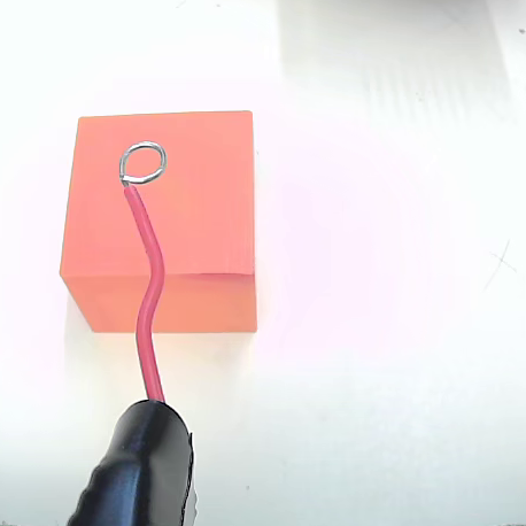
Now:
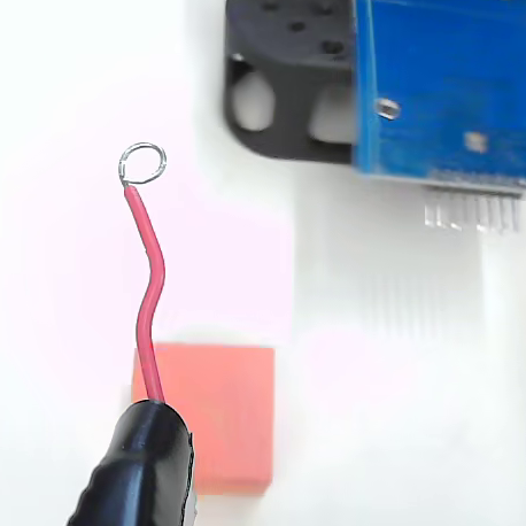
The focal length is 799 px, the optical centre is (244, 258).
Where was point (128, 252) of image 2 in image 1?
[88, 75]
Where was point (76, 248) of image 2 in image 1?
[31, 78]
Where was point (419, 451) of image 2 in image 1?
[450, 274]
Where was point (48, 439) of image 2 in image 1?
out of view
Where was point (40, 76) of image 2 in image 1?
out of view
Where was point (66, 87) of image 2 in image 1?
out of view
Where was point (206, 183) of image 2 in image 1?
[177, 3]
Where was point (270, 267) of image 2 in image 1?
[252, 76]
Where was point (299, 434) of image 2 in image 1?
[294, 257]
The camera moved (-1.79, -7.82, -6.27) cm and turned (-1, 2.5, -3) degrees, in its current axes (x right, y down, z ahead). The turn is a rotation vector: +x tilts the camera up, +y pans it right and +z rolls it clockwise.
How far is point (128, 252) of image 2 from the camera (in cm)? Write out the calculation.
Same point in image 1: (88, 75)
Lens distortion: too large to triangulate
Estimated depth ≈ 36.0 cm
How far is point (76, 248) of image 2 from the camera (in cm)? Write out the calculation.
Same point in image 1: (31, 78)
Lens distortion: too large to triangulate
Estimated depth ≈ 36.0 cm
